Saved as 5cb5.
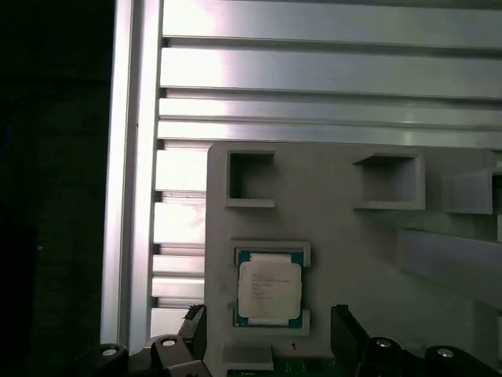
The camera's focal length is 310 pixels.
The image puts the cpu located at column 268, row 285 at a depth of 21 centimeters.
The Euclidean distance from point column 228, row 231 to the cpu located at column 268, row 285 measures 5 centimeters.
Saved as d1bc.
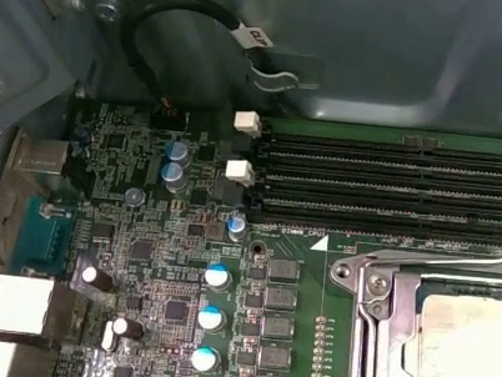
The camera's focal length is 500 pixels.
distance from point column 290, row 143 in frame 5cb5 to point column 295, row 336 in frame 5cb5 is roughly 14 centimeters
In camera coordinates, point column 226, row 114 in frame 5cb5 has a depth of 24 centimeters.
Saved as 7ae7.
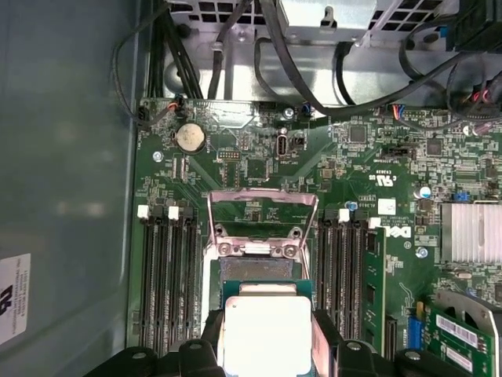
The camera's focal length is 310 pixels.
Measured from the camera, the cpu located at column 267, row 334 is 15 centimeters away.
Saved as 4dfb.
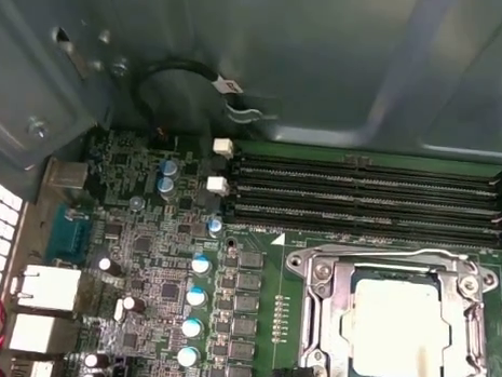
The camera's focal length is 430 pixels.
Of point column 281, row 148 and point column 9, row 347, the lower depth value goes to point column 9, row 347.
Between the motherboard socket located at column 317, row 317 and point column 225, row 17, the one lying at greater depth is the motherboard socket located at column 317, row 317.
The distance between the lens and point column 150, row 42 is 17 centimeters.
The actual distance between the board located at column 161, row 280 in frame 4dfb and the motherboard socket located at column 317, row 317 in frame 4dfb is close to 8 centimeters.
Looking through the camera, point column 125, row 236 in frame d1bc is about 19 centimeters away.
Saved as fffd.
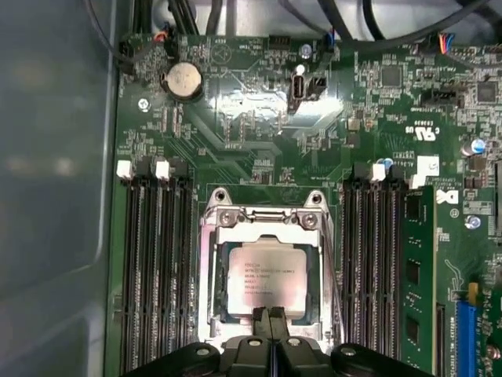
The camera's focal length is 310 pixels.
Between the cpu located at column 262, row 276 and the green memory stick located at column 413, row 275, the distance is 8 centimeters.
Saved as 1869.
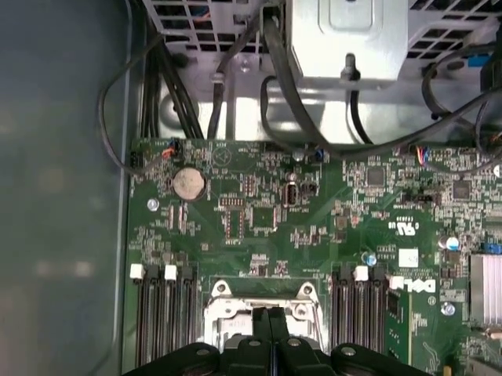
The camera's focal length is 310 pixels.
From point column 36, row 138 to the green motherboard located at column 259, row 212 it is 13 centimeters.
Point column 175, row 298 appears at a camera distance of 20 centimeters.
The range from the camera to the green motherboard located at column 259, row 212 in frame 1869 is 20 centimeters.
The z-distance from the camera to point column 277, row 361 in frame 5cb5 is 22 centimeters.
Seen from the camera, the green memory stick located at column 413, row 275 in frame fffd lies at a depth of 16 centimeters.
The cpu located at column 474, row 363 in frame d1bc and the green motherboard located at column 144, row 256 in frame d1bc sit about 12 centimeters from each other.
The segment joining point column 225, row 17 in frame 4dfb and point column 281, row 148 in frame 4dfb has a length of 8 centimeters.
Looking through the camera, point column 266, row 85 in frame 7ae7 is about 23 centimeters away.
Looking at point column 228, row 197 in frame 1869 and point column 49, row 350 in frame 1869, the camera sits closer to point column 49, row 350 in frame 1869.
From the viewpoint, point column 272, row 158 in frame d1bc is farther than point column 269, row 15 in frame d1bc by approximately 3 centimeters.
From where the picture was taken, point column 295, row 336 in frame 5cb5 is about 23 centimeters away.
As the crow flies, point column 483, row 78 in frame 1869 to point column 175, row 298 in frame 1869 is 22 centimeters.
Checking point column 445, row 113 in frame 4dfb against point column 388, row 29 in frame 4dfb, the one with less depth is point column 388, row 29 in frame 4dfb.
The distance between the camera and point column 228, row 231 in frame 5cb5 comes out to 23 centimeters.
